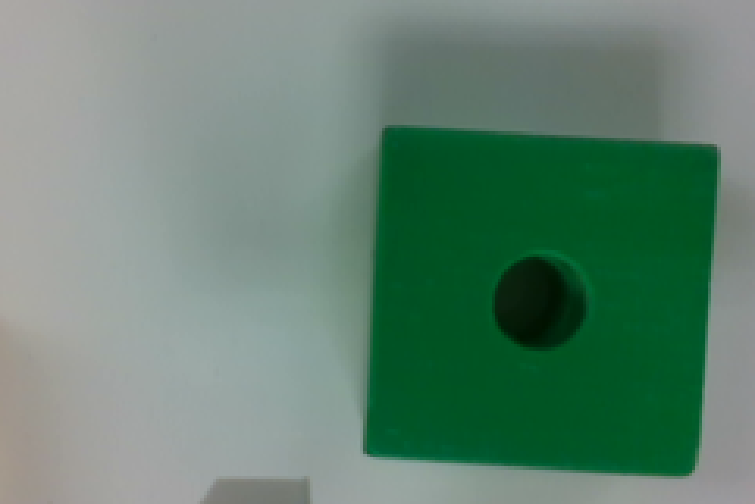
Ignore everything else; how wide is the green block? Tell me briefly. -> The green block: about 0.059 m.
